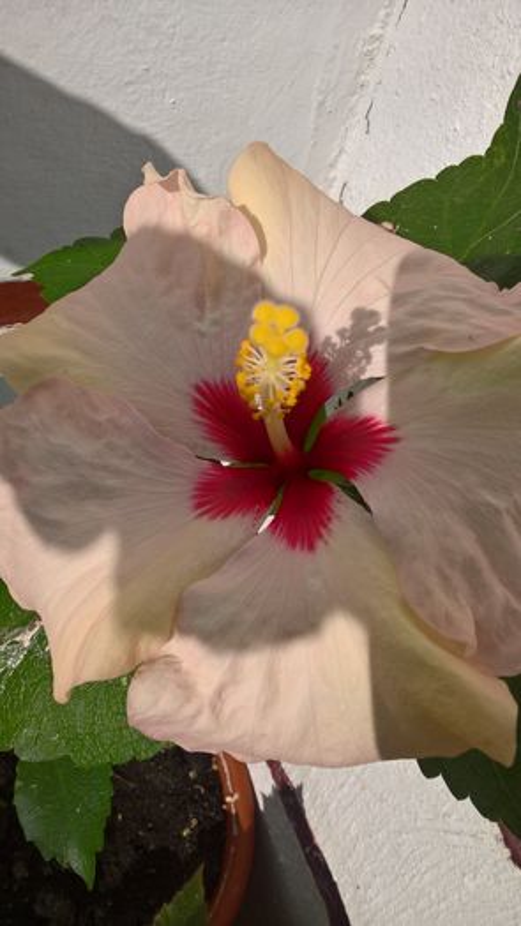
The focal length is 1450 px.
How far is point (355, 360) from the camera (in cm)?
38.1
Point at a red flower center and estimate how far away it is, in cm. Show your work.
Position in the image: (288, 471)
Opposite edges: (207, 463), (382, 457)
Size in the image = √((382 − 207)² + (463 − 457)²) = 175 px
Real size ≈ 4.8 cm
Depth = focal length × real size / size in the image = 1450 × 4.8 / 175 = 39.8 cm
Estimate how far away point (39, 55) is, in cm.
59.7
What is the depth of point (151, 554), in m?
0.368
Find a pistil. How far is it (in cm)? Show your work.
Position in the image: (274, 369)
Opposite edges: (274, 304), (279, 457)
Size in the image = √((279 − 274)² + (457 − 304)²) = 153 px
Real size ≈ 4.0 cm
Depth = focal length × real size / size in the image = 1450 × 4.0 / 153 = 37.9 cm
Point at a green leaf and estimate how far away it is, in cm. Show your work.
Position in the image: (64, 812)
Opposite edges: (45, 762), (92, 884)
Size in the image = √((92 − 45)² + (884 − 762)²) = 131 px
Real size ≈ 4.6 cm
Depth = focal length × real size / size in the image = 1450 × 4.6 / 131 = 50.9 cm
